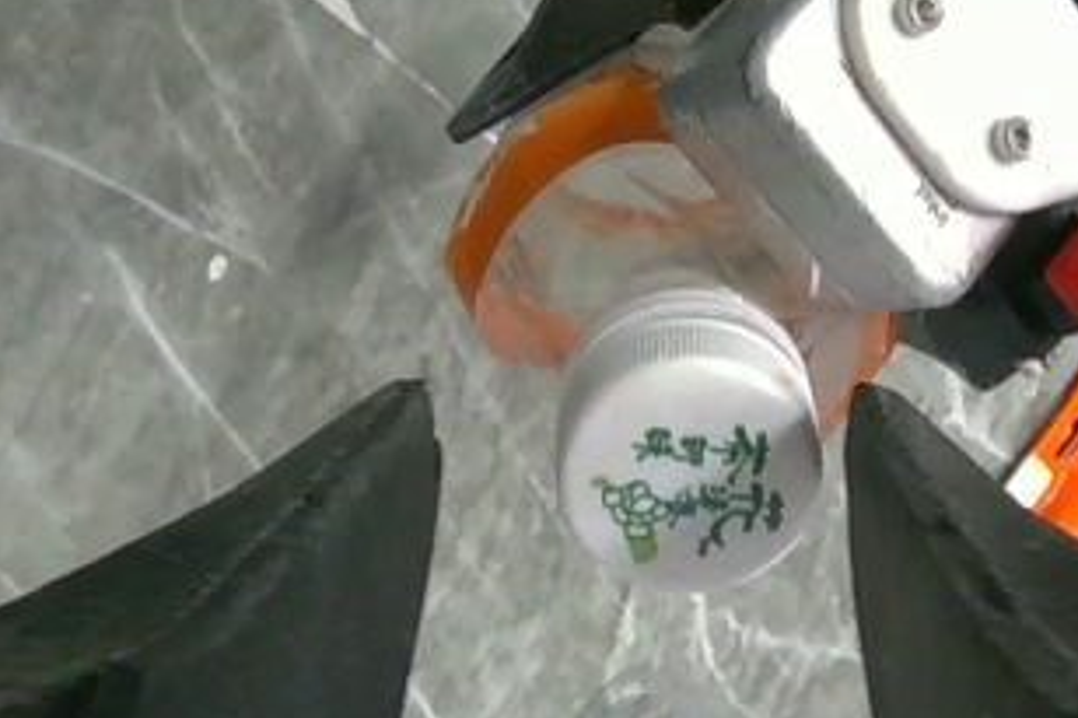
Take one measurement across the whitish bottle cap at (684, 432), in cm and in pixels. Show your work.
Real size ≈ 2.8 cm
Endpoints: (558, 432), (817, 432)
Apparent size = 817 - 558 = 259 px
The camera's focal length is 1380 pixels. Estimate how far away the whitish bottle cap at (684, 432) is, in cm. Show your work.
Distance = focal length * real size / apparent size = 1380 * 2.8 / 259 = 14.9 cm
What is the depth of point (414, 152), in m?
0.448
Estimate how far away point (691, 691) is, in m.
0.553
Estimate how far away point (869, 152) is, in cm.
16.1
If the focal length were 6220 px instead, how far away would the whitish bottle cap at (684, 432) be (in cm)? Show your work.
Distance = focal length * real size / apparent size = 6220 * 2.8 / 259 = 67.2 cm
